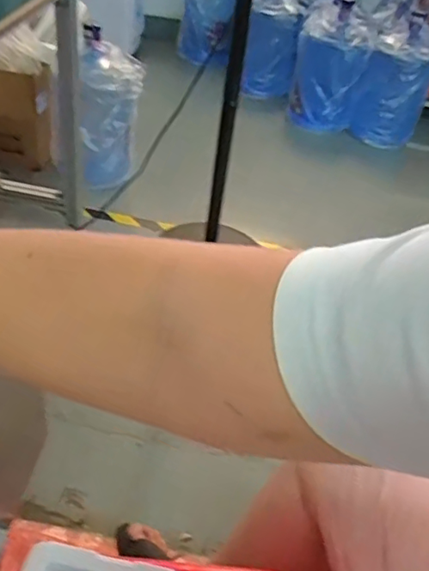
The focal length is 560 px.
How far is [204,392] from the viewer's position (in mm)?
235

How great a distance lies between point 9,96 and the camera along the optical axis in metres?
1.734

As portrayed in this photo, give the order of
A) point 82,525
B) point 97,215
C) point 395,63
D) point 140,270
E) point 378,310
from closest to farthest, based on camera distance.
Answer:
point 378,310
point 140,270
point 82,525
point 97,215
point 395,63

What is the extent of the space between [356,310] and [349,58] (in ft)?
7.015

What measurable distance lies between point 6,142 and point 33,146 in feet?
0.299

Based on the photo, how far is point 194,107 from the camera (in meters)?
1.669

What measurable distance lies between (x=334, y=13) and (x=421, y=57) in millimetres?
361

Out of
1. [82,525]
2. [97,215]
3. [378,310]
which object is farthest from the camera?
[97,215]

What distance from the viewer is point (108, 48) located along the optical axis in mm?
1626

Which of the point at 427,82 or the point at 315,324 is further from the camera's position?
the point at 427,82

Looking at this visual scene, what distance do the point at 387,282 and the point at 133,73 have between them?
1.628 meters

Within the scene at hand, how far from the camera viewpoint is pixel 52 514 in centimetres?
101.8

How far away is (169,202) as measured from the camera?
5.498 ft

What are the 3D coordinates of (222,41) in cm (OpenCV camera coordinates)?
(3.4, -117.3, 270.1)

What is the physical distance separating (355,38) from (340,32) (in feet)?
0.256

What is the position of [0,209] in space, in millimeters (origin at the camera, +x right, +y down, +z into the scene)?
(-634, -224, 1632)

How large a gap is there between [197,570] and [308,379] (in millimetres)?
401

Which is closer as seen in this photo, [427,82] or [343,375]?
[343,375]

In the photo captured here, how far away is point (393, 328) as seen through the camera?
187mm

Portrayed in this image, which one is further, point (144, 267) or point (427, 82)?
point (427, 82)

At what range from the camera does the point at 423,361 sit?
180 mm

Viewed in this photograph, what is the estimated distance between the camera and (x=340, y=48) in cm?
210.1

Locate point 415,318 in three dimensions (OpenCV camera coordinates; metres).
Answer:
(0.064, 0.010, 0.185)
